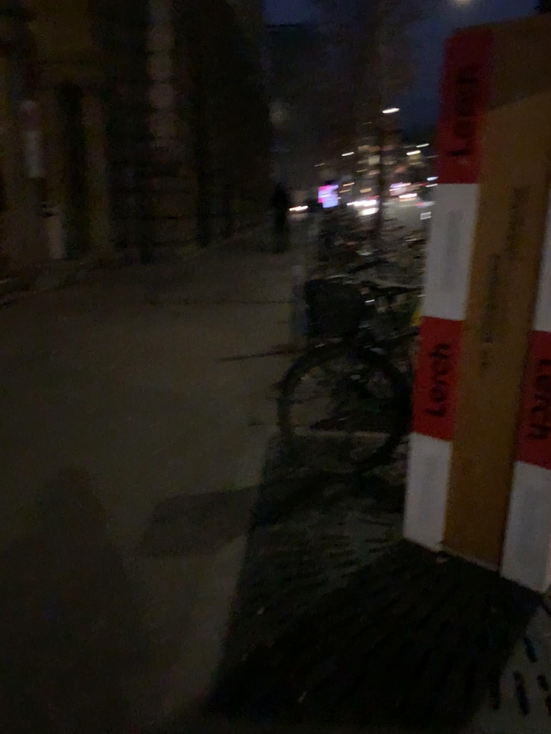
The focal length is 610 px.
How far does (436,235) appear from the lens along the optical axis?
2334mm

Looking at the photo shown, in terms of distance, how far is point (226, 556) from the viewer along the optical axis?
2492 millimetres

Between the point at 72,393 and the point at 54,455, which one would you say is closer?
the point at 54,455

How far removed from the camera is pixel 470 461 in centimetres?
242

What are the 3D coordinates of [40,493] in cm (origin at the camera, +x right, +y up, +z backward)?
(-112, -64, -290)

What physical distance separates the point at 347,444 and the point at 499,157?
1791 millimetres

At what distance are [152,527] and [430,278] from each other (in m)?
1.58

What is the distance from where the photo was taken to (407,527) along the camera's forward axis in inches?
107

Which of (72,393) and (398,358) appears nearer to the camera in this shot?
(398,358)

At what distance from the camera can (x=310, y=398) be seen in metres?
4.25

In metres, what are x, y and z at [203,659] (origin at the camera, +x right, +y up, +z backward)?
(-0.22, -0.96, -1.94)

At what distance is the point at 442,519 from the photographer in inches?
100

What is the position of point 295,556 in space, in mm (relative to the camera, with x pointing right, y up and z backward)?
(88, -818, -2518)

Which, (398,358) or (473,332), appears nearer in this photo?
(473,332)

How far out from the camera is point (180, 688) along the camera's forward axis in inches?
71.6

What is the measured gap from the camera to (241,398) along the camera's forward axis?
14.0ft

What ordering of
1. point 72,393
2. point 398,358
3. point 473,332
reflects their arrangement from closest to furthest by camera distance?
point 473,332, point 398,358, point 72,393

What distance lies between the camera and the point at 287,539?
8.63 ft

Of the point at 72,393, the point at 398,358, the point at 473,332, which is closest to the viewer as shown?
the point at 473,332

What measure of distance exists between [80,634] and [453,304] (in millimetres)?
1778

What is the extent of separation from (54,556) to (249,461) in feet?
3.91

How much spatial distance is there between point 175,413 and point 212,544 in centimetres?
153

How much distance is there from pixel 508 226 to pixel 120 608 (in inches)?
76.1
